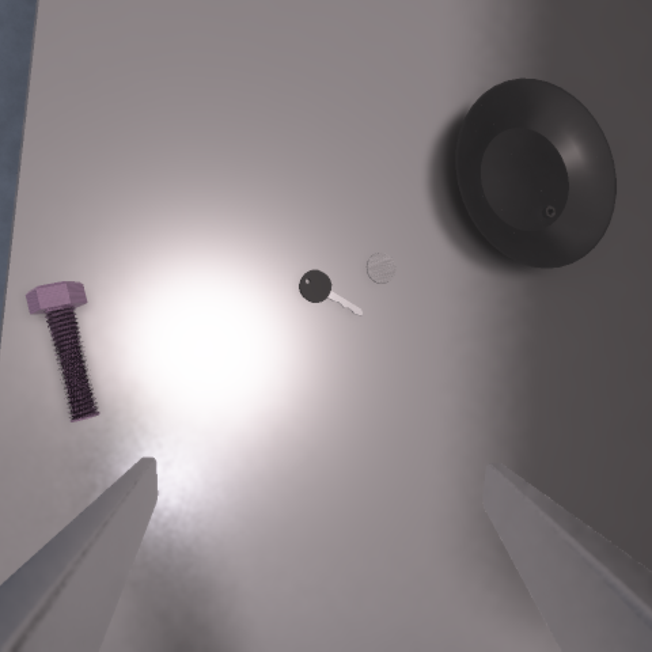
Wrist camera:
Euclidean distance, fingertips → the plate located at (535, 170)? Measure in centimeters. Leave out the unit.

42.7

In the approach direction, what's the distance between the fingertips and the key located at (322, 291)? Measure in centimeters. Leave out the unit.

26.6

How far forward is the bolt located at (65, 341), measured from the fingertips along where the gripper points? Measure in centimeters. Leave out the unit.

18.6

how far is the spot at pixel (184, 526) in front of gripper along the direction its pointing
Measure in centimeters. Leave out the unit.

19.3

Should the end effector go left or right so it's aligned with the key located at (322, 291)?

right

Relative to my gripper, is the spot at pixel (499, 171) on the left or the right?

right

